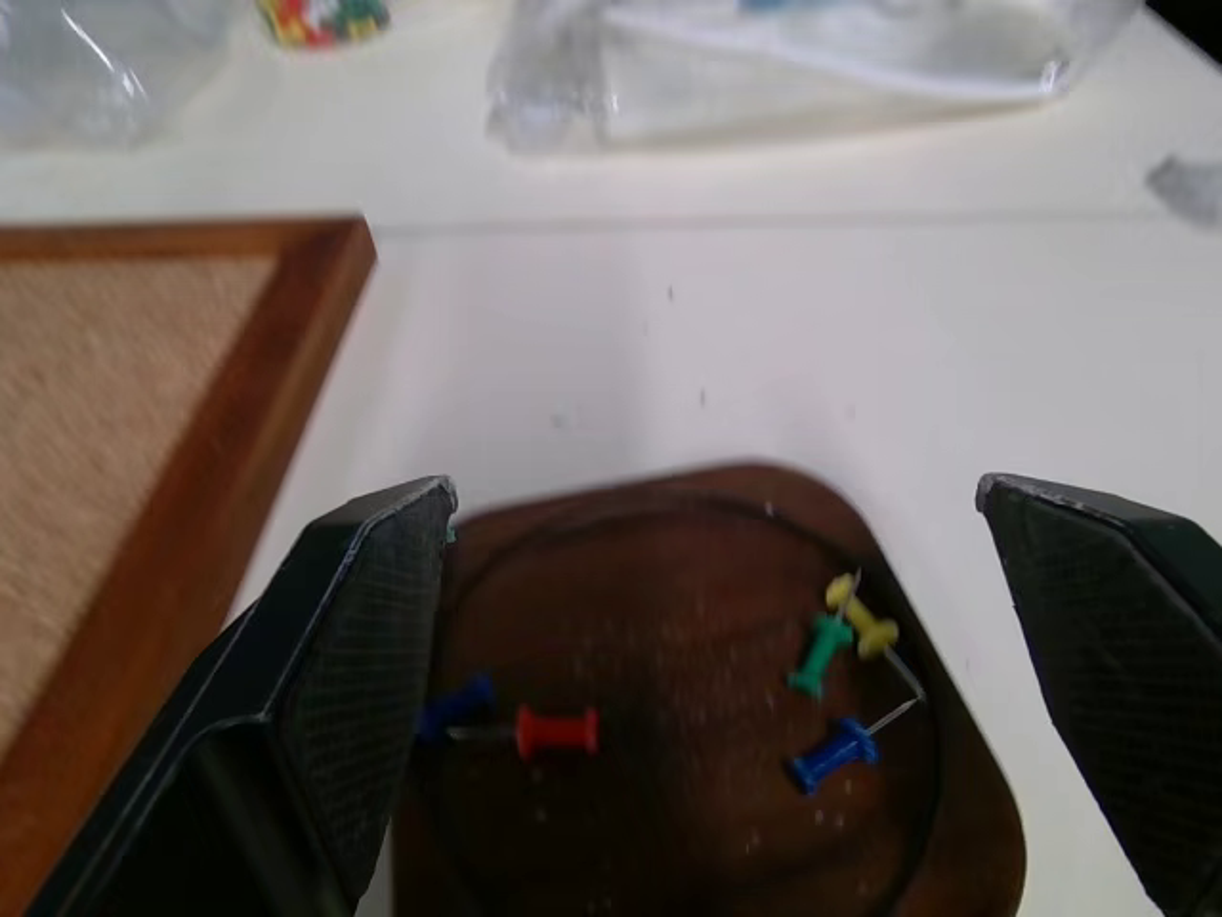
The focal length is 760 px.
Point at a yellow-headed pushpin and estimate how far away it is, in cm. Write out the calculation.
Pixel: (875, 635)
Edges: (837, 577), (884, 649)
Size in pixels = √((884 − 837)² + (649 − 577)²) = 86 px
Real size ≈ 1.7 cm
Distance from the camera = focal length × real size / size in pixels = 760 × 1.7 / 86 = 15.0 cm
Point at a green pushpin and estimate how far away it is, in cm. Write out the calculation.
Pixel: (833, 635)
Edges: (804, 690), (839, 622)
Size in pixels = √((839 − 804)² + (690 − 622)²) = 76 px
Real size ≈ 1.6 cm
Distance from the camera = focal length × real size / size in pixels = 760 × 1.6 / 76 = 16.0 cm
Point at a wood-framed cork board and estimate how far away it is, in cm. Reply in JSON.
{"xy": [167, 352], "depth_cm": 20.0}
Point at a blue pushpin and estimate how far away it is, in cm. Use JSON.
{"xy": [451, 705], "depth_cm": 14.1}
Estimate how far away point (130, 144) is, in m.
0.292
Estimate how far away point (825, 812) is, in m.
0.130
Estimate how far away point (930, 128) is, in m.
0.275
